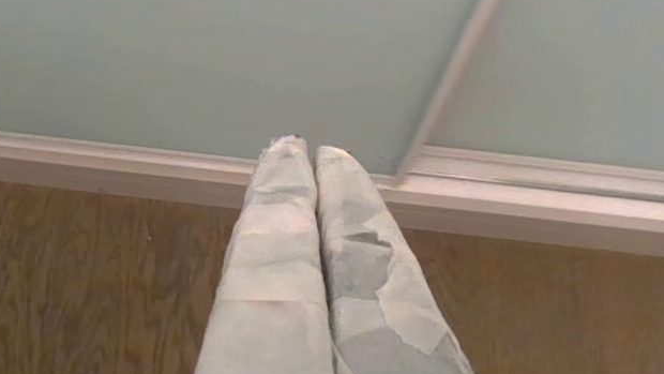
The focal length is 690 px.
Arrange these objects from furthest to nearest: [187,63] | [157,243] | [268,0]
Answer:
[157,243], [187,63], [268,0]

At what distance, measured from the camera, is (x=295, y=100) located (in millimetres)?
594

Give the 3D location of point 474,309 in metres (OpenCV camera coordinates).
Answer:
(0.147, 0.129, 0.746)

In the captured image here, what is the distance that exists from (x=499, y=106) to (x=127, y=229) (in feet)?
1.292

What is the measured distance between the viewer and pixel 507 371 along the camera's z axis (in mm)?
722

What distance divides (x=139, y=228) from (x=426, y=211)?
30.6 centimetres

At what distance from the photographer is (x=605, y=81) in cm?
56.6

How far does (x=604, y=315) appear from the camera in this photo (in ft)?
2.520

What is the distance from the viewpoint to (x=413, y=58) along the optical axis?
544 mm

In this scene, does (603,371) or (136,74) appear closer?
(136,74)

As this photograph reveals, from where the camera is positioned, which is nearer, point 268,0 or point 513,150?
point 268,0

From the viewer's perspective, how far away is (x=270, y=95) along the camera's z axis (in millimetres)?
588

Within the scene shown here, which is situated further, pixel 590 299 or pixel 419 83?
pixel 590 299

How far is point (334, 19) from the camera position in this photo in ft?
1.668

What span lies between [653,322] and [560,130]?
28.5 cm

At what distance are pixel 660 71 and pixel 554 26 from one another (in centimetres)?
10.3

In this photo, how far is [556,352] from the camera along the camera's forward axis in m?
0.741

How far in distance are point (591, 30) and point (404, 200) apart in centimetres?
26.5

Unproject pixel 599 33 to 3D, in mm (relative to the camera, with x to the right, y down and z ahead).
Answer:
(187, -109, 521)

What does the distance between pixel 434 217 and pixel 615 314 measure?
21.8cm

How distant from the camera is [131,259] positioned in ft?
2.319

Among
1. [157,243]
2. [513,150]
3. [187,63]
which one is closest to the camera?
[187,63]

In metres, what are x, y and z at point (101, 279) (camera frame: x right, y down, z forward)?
(-0.240, 0.096, 0.692)
